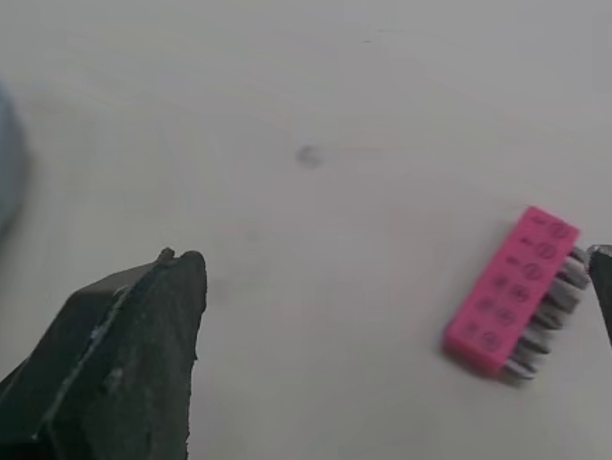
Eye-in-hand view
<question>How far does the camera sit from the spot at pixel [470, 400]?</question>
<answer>roughly 134 millimetres</answer>
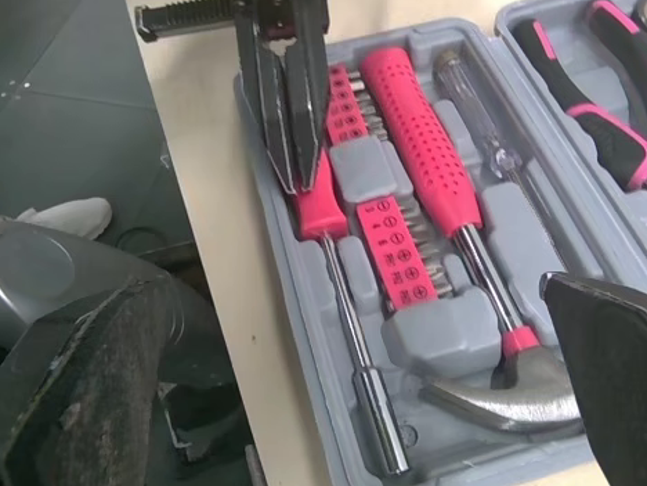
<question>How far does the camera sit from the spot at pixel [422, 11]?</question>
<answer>roughly 293 millimetres</answer>
